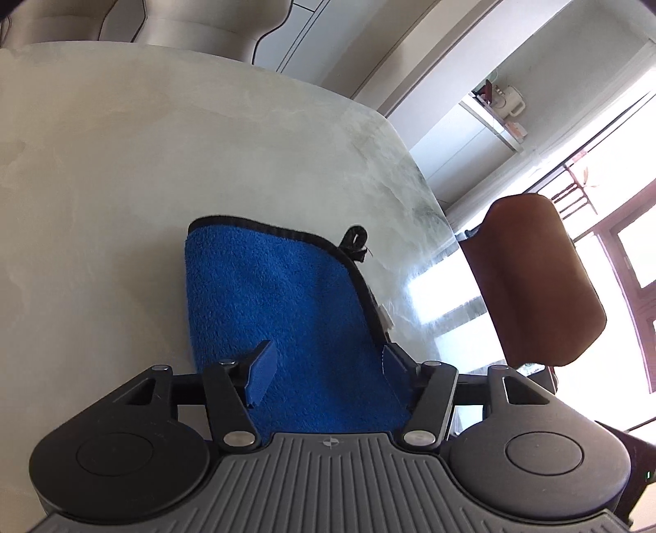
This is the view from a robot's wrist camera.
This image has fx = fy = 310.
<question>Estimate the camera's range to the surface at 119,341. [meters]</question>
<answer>Its depth is about 0.149 meters.</answer>
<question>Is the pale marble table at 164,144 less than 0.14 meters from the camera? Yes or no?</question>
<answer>no</answer>
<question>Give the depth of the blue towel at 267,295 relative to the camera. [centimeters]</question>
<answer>Depth: 19.2 centimeters.</answer>
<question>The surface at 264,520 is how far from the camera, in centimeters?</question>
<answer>3.8 centimeters.</answer>
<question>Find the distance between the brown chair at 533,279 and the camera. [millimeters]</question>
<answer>Depth: 661 millimeters.</answer>
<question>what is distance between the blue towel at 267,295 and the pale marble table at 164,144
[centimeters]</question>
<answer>Around 17.6 centimeters.</answer>
